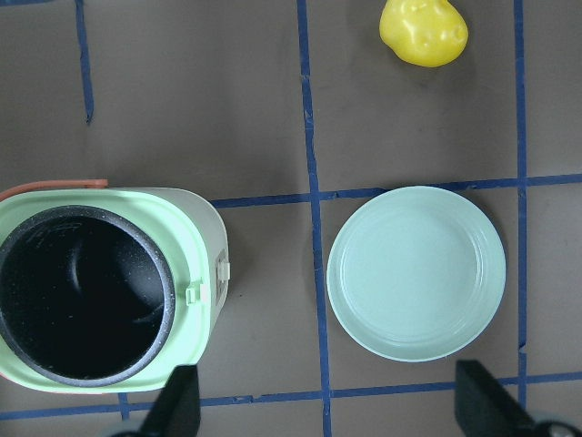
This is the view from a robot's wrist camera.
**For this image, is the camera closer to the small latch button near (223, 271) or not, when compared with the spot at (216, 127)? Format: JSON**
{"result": true}

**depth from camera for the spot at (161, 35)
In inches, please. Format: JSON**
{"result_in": 18.1}

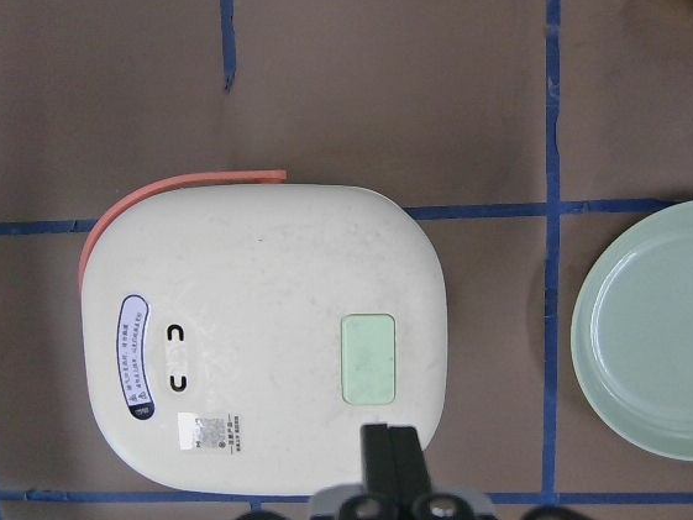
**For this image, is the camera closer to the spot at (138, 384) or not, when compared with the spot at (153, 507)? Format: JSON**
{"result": true}

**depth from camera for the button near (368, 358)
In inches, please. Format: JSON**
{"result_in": 10.7}

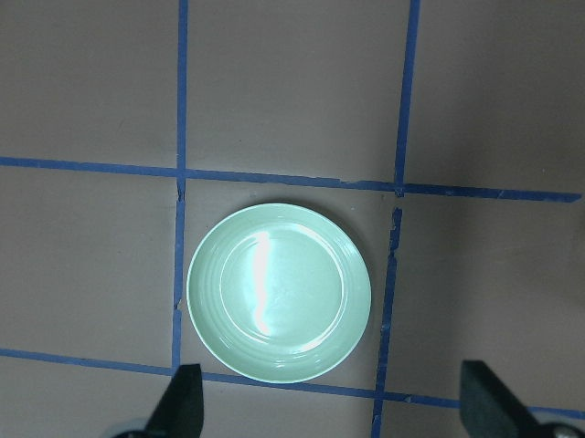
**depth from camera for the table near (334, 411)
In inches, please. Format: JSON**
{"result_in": 19.7}

